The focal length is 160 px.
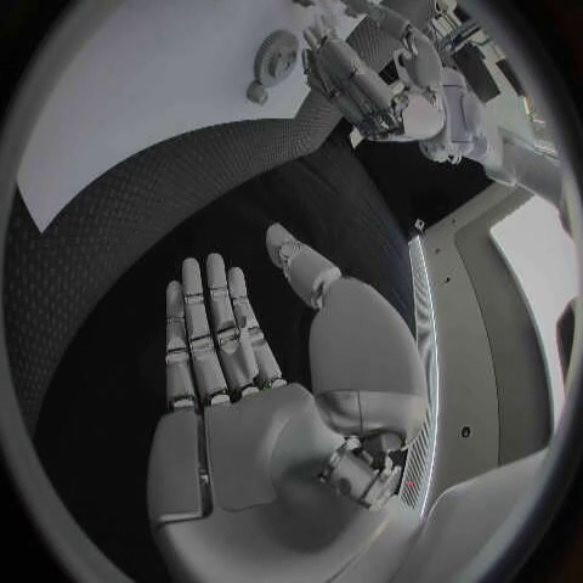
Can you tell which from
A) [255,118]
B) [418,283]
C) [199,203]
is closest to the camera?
[255,118]

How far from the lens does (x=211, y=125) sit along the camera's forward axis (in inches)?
5.35

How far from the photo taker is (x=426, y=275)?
5.902 ft

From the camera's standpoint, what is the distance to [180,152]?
13.0 centimetres

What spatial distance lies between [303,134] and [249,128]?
25.2cm

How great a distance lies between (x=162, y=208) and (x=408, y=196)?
2.962 metres

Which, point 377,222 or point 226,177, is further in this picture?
point 377,222

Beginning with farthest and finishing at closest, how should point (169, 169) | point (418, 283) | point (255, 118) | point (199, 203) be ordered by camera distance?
point (418, 283), point (199, 203), point (255, 118), point (169, 169)

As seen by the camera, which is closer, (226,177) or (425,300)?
(226,177)

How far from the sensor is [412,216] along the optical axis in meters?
2.086

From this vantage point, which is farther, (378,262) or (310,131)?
(378,262)

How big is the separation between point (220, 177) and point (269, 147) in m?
0.131

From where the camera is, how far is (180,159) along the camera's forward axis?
0.451 ft

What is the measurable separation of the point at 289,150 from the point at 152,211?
14.90 inches

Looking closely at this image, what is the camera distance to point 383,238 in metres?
1.662

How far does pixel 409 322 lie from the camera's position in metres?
1.537

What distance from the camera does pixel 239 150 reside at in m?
0.221

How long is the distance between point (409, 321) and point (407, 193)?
163.4cm

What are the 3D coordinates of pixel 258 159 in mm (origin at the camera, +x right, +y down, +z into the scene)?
(-61, -220, 296)

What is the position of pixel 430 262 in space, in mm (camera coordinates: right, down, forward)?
(2049, -324, 1789)

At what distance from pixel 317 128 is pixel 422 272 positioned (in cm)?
237.7

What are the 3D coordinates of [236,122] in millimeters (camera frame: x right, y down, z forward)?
(-67, -177, 163)

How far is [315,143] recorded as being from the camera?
1.734 ft
